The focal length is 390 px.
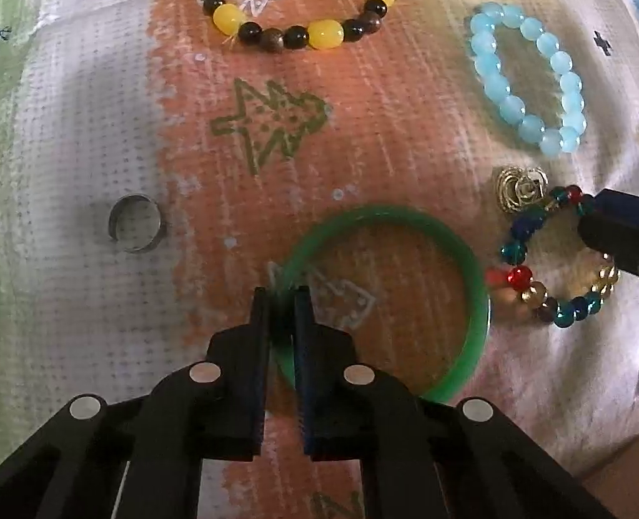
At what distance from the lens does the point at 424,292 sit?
12.6 cm

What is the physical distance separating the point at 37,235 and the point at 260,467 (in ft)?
0.368

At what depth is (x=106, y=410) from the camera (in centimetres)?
6.2

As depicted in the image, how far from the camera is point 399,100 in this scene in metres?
0.133

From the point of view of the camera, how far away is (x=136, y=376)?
0.110 metres

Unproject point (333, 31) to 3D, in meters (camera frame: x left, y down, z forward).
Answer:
(-0.007, -0.087, 0.129)

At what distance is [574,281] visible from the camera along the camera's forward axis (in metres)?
0.131

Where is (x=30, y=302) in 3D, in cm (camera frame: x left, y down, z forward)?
(10.1, 1.9, 10.8)

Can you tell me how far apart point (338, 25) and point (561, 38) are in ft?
0.399

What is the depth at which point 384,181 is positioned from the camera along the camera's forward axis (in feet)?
0.419

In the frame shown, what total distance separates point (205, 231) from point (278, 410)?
0.062 m

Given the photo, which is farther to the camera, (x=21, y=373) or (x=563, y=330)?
(x=563, y=330)

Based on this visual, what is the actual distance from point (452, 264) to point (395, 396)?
0.068 metres

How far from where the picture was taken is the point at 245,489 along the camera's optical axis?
4.29 inches

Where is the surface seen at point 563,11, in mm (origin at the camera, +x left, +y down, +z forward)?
(-140, -127, 146)

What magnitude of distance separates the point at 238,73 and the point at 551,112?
0.442 feet

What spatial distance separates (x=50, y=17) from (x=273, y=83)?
122 mm

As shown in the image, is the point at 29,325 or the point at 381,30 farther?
the point at 381,30

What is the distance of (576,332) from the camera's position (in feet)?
0.420

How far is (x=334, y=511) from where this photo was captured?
0.366 feet

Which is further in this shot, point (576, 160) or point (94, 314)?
point (576, 160)
